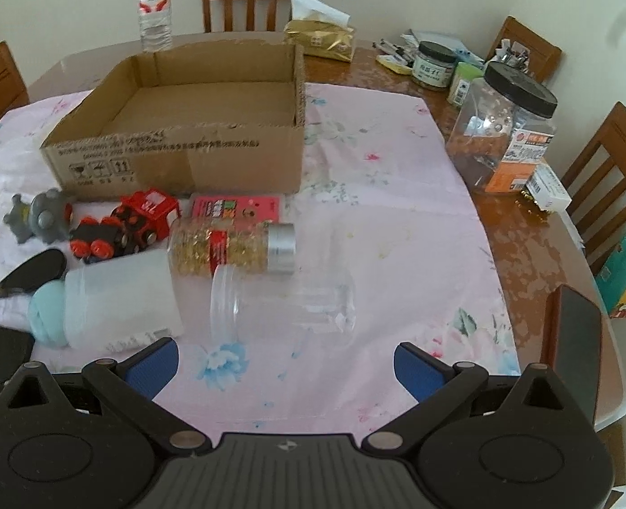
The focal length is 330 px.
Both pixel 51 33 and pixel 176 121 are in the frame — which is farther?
pixel 51 33

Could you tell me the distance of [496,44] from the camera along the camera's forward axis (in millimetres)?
1098

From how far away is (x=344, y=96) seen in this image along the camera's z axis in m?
0.454

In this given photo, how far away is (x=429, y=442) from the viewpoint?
5.3 cm

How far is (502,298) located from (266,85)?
0.401 metres

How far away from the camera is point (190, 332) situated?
0.225 metres

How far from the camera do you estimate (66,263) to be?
0.237 meters

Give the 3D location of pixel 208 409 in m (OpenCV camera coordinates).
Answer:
(-0.068, 0.102, 0.195)

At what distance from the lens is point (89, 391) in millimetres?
71

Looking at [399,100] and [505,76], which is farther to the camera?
[399,100]

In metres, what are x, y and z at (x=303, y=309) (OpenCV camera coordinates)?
(-0.007, 0.041, 0.244)

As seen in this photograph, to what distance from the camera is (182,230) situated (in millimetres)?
226

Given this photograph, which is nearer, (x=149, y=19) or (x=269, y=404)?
(x=269, y=404)

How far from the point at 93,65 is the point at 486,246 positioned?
77.4 cm

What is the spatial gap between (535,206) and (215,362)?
417mm

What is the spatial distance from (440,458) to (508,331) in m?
0.258

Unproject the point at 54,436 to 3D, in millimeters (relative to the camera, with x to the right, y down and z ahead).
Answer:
(-50, 35, 43)

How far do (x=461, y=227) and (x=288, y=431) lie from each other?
0.253m

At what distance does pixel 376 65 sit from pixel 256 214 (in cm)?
46.1

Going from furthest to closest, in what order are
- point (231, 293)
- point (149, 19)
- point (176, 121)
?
1. point (149, 19)
2. point (176, 121)
3. point (231, 293)

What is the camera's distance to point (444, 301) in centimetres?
26.6

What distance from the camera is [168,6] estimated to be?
44.4cm

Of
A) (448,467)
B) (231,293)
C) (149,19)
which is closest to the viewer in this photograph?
(448,467)
